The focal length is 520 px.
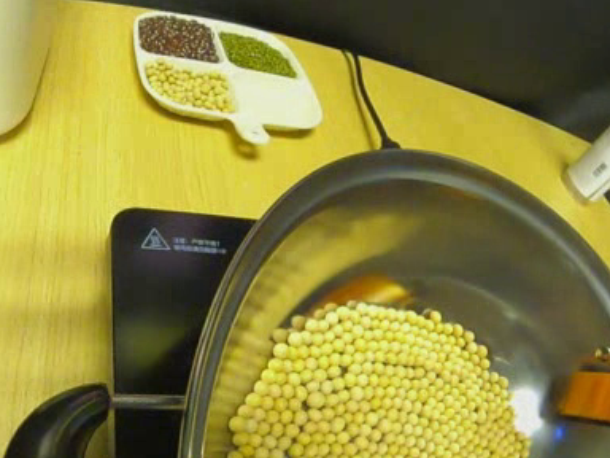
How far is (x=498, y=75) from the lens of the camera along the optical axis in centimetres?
63.0

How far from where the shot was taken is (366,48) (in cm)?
56.6

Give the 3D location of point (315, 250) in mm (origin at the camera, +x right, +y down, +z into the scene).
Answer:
(4, 10, 204)

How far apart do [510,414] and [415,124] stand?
1.172 feet

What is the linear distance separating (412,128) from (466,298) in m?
0.299

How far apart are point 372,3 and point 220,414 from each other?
50.0 centimetres

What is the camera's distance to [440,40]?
1.855 ft

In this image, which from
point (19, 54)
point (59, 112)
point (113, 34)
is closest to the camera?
point (19, 54)

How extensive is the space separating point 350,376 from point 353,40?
1.517 feet

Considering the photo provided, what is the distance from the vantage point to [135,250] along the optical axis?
0.708ft

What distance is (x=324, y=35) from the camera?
0.541 m

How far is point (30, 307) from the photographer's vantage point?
219 mm

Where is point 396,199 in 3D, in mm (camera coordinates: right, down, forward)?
(40, -14, 215)

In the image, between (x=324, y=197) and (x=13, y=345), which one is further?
(x=13, y=345)

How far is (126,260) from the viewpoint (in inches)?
8.31

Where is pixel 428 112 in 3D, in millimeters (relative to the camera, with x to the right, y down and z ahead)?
(149, -146, 560)

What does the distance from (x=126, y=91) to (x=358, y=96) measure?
24.4 centimetres

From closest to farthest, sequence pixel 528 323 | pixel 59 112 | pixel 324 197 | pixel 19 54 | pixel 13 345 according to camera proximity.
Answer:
pixel 324 197, pixel 13 345, pixel 19 54, pixel 528 323, pixel 59 112

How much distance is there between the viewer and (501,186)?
0.772 ft

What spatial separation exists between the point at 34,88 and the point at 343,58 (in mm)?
365

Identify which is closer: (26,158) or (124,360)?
(124,360)

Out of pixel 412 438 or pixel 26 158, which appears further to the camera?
pixel 26 158

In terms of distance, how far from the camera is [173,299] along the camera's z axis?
0.688 feet
